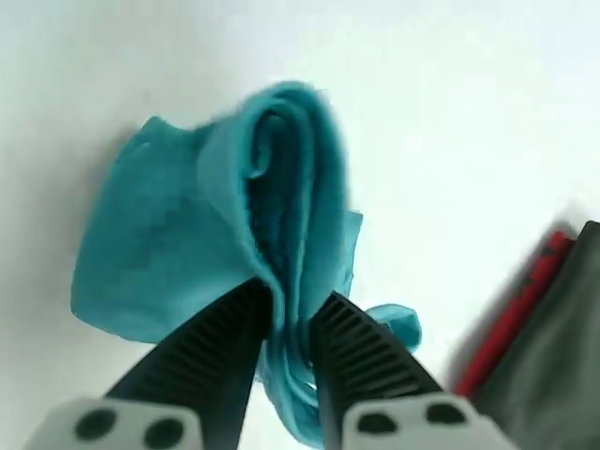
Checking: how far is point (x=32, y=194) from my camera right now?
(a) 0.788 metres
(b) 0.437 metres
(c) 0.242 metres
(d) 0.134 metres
(c)
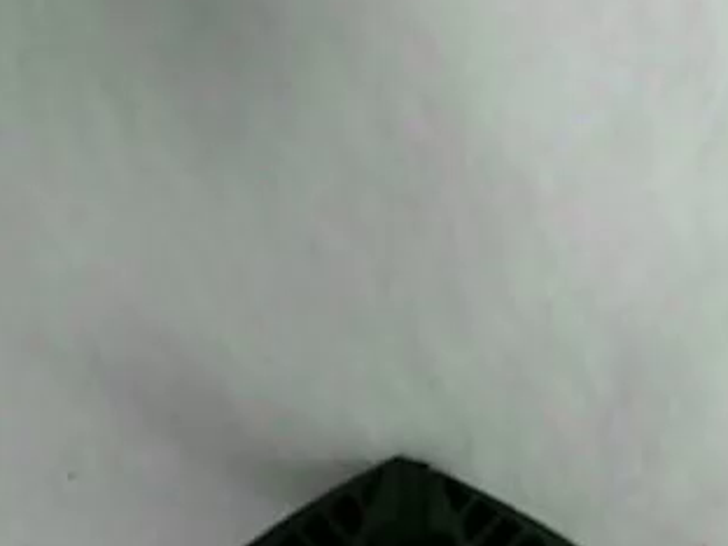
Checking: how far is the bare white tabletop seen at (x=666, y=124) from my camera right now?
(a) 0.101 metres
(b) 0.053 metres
(a)
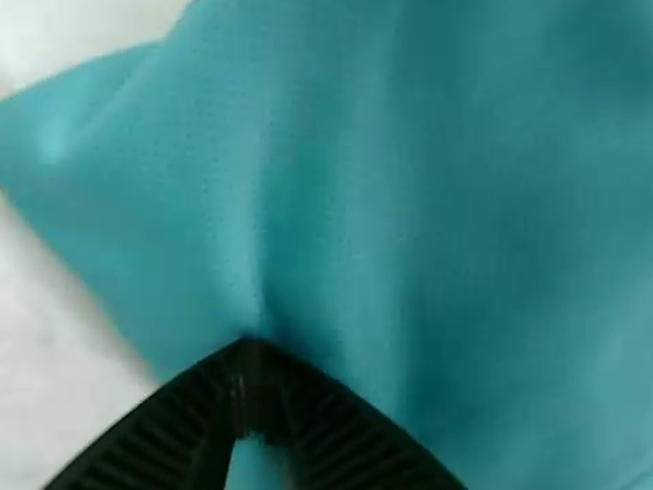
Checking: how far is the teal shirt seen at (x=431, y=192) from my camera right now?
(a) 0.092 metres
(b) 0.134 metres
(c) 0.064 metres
(b)
